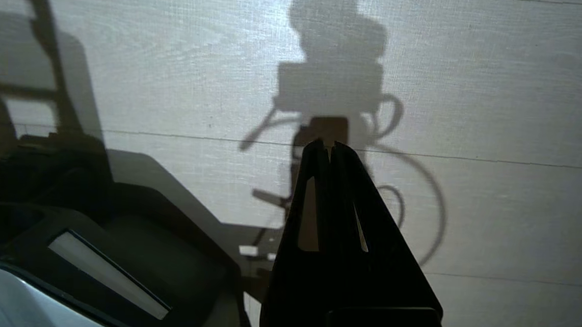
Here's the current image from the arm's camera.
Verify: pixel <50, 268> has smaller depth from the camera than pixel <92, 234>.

yes

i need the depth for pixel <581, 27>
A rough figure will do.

roughly 362mm

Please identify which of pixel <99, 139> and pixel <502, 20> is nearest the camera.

pixel <502, 20>

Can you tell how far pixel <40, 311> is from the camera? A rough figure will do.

roughly 247mm

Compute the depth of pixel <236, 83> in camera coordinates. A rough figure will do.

roughly 415mm

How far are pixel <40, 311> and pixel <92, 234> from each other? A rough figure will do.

roughly 70mm

